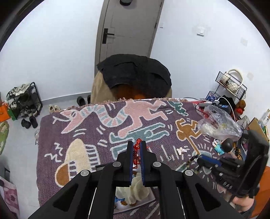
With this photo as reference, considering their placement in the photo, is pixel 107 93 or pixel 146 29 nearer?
pixel 107 93

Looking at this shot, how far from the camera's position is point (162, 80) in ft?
2.015

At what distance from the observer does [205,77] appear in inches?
31.25

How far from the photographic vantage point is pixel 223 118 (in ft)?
1.315

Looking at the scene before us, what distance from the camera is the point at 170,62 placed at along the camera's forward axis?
1178 millimetres

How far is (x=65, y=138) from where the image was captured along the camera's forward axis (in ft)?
0.900

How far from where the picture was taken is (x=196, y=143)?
36.4 cm

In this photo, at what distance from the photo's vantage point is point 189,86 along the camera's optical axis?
100.2cm

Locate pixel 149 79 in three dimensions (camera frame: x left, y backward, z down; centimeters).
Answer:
(-7.9, -59.9, -22.9)

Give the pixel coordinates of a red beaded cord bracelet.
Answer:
(136, 152)

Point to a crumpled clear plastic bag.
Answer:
(219, 126)

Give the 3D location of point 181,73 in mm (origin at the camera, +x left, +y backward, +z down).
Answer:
(-535, -1061, -517)

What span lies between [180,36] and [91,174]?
56.20 inches

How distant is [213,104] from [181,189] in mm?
593

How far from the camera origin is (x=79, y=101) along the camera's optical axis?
1386mm

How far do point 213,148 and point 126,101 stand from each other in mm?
440

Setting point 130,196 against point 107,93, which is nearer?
point 130,196

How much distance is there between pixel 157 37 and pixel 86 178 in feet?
5.806

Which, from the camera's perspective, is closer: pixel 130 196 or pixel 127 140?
pixel 130 196
